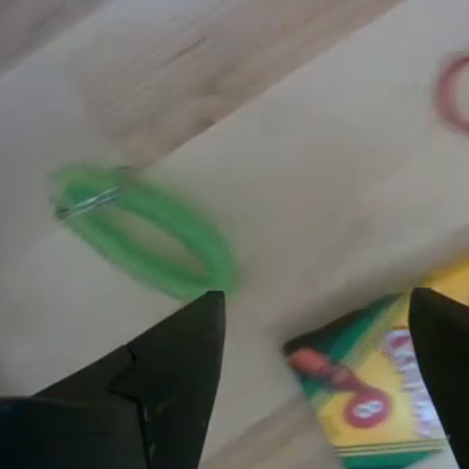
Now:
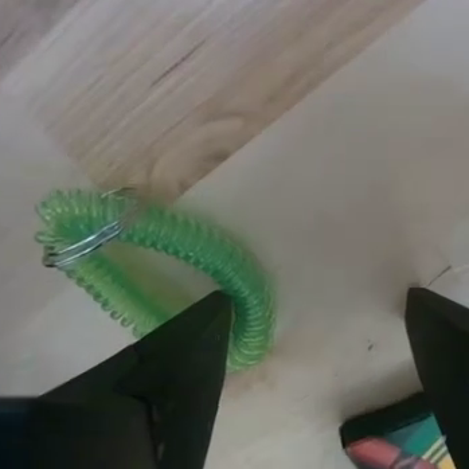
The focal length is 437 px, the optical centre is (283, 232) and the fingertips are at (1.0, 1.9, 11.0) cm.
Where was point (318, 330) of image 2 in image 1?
[269, 268]
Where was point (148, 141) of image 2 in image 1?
[155, 106]
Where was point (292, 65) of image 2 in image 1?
[272, 58]
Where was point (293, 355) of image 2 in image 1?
[249, 287]
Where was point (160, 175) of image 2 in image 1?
[160, 133]
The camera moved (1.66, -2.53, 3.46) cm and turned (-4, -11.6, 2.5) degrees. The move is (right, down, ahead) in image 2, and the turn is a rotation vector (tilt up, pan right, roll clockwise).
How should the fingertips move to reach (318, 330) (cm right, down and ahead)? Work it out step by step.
In image 1: (269, 268)
Lens distortion: small
Without the rotation = (269, 268) rotated by (4, 11.6, -2.5) degrees = (359, 236)
Shift in y = 236 − 330 = -94 px
Pixels from centre = 236 − 232 = 4 px
Depth = (focal length × move down − pixels from centre × move ahead) / shift = (437 × (-2.53) − 4 × 3.46) / (-94) = (-1105.61 − 13.84) / (-94) = -1119.45 / (-94) = 11.9 cm
Right of the camera = (x − centre x) × depth / focal length = (318 − 283) × 11.9 / 437 = 1.0 cm
Down from the camera = (y − centre y) × depth / focal length = (330 − 232) × 11.9 / 437 = 2.7 cm
Offset = (right, down, depth) − fingertips = (1.0, 2.7, 11.9) − (1.0, 1.9, 11.0) = (0.0, 0.8, 0.9) cm
Is that point where the fingertips would close? maybe
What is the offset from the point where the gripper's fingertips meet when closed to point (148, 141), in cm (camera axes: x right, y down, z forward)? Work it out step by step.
In image 1: (155, 106)
Lens distortion: small
Without the rotation = (155, 106) rotated by (4, 11.6, -2.5) degrees = (239, 82)
Shift in x = 239 − 148 = 91 px
Pixels from centre = 239 − 283 = -44 px
Depth = (focal length × move right − pixels from centre × move ahead) / shift = (437 × 1.66 − (-44) × 3.46) / 91 = (725.42 − (-152.24)) / 91 = 877.66 / 91 = 9.6 cm
Right of the camera = (x − centre x) × depth / focal length = (148 − 283) × 9.6 / 437 = -3.0 cm
Down from the camera = (y − centre y) × depth / focal length = (141 − 232) × 9.6 / 437 = -2.0 cm
Offset = (right, down, depth) − fingertips = (-3.0, -2.0, 9.6) − (1.0, 1.9, 11.0) = (-4.0, -3.9, -1.4) cm
Is that point where the fingertips would close? no
